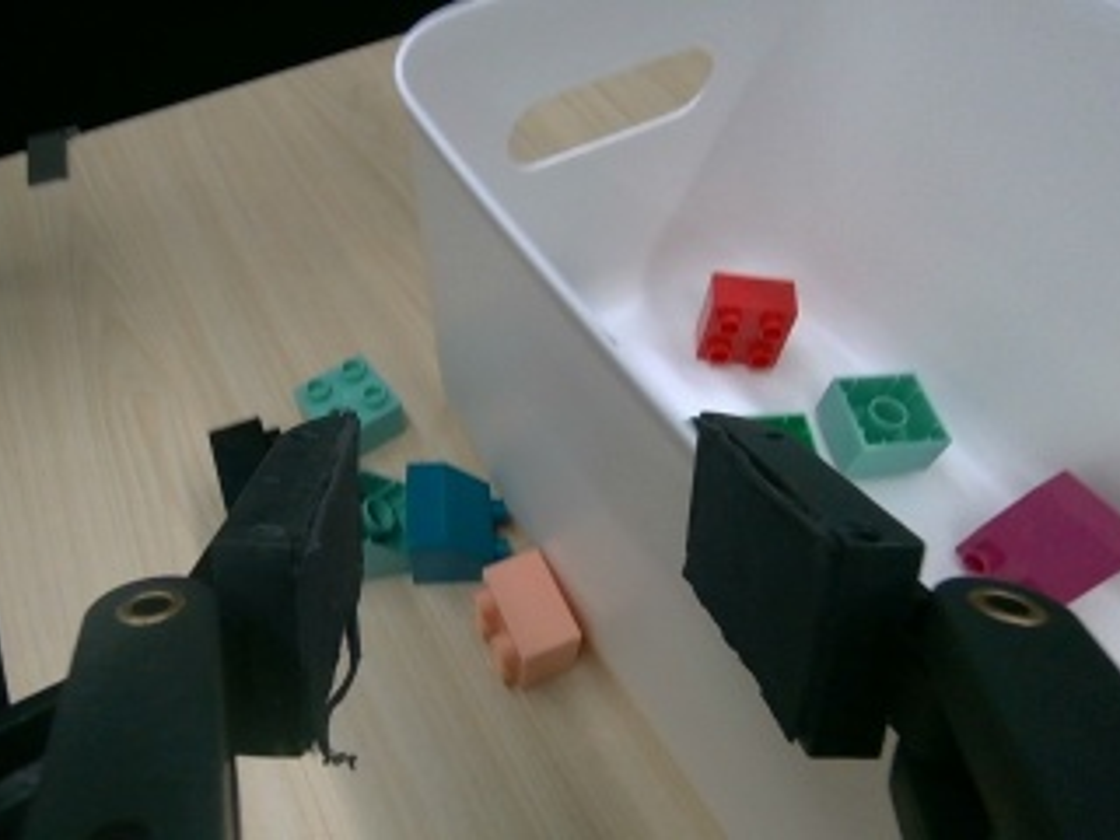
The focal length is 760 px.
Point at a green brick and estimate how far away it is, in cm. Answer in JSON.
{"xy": [883, 421], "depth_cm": 27.7}
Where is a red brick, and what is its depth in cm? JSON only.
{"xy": [747, 320], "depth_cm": 29.0}
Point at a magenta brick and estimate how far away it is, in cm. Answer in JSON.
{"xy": [1055, 533], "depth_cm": 23.6}
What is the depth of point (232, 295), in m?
0.35
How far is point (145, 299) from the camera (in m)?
0.36
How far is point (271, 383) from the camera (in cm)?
32.4
